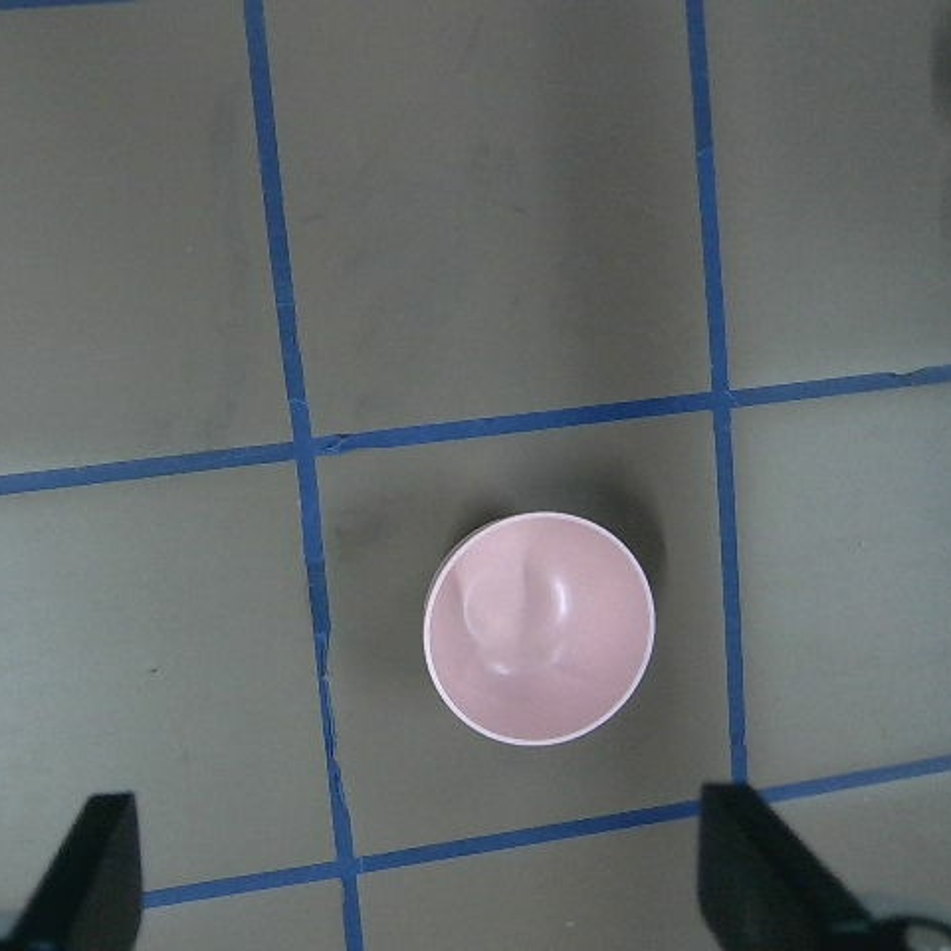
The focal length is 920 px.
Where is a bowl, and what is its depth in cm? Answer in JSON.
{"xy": [541, 603], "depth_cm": 51.0}
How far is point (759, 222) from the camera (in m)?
0.51
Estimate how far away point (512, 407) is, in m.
0.50
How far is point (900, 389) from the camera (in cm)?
52.6
